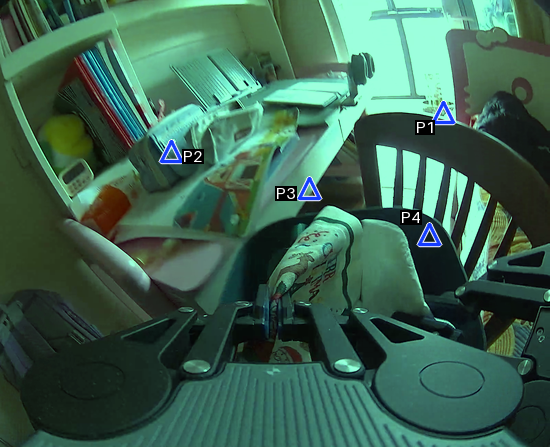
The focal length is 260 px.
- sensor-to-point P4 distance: 0.24 m
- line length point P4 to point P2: 0.40 m
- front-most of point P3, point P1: point P3
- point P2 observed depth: 0.40 m
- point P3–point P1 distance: 2.37 m
